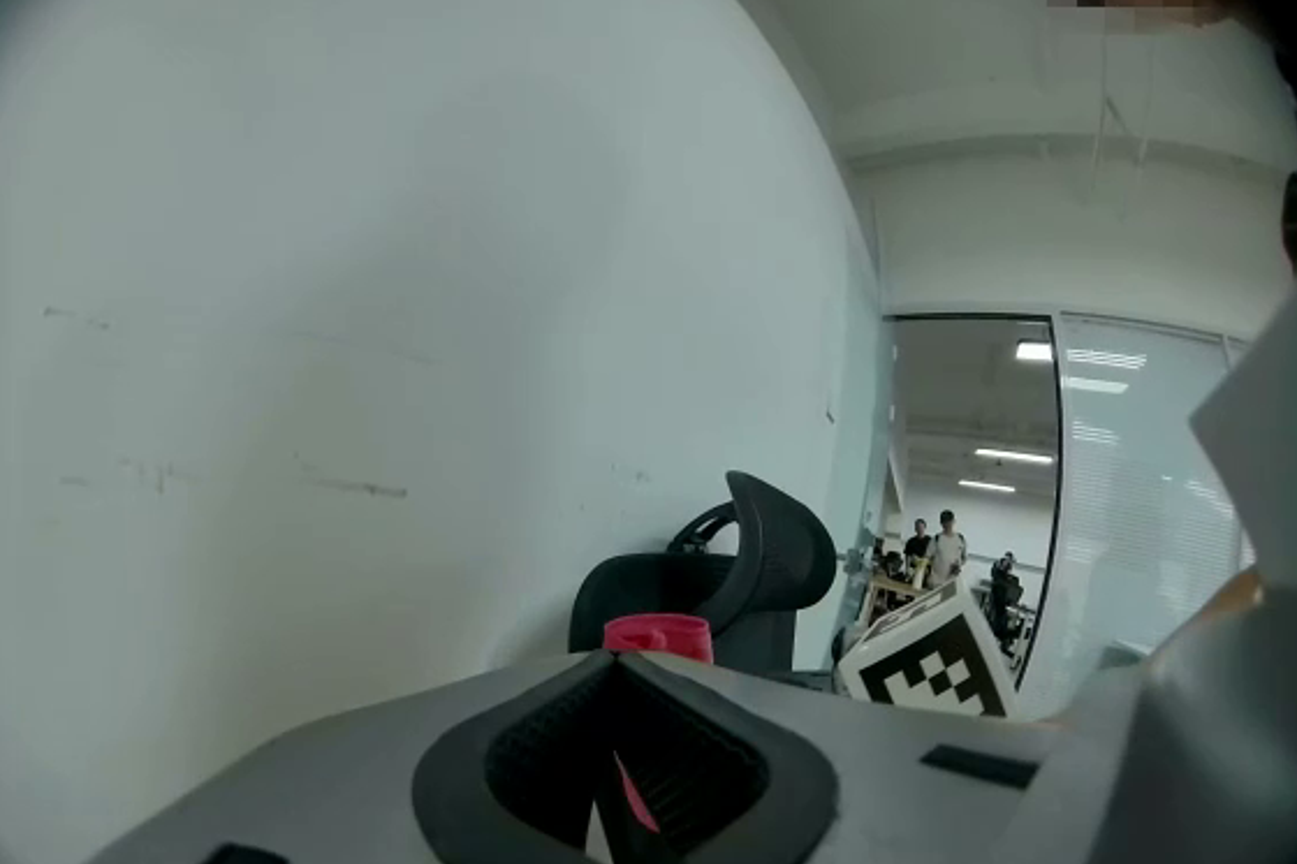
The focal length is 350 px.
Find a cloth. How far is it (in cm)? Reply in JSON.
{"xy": [658, 635], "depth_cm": 19.8}
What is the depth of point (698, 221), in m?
0.436
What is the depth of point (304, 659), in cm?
19.0
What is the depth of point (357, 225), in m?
0.186
